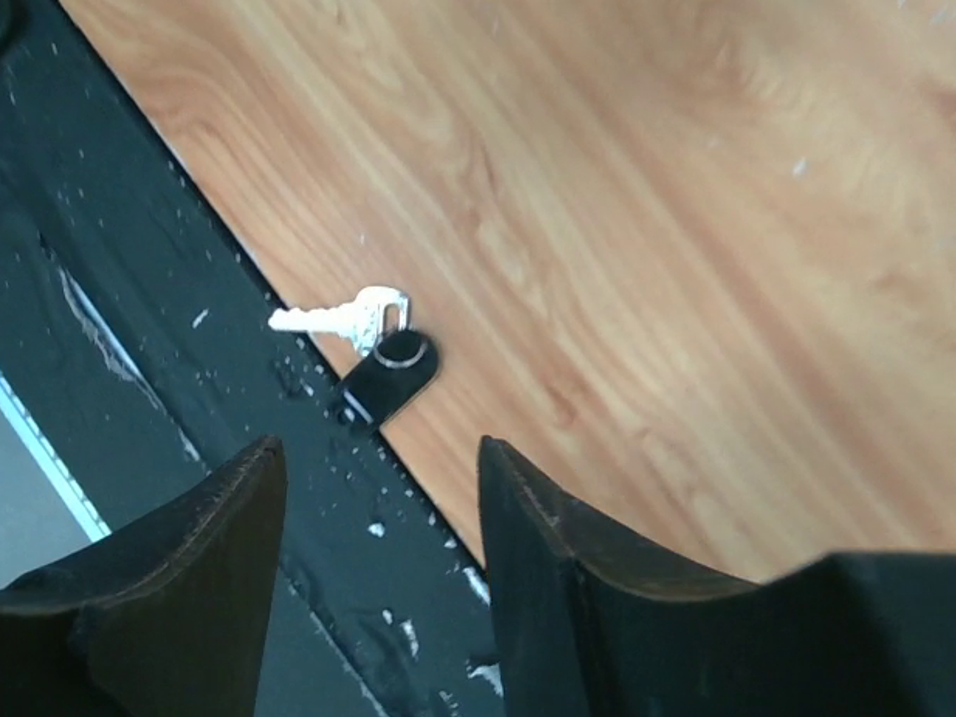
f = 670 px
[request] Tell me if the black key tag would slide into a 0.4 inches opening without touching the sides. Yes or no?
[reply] no
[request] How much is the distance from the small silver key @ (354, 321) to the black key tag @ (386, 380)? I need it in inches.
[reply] around 1.0 inches
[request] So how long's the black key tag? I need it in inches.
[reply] around 1.8 inches
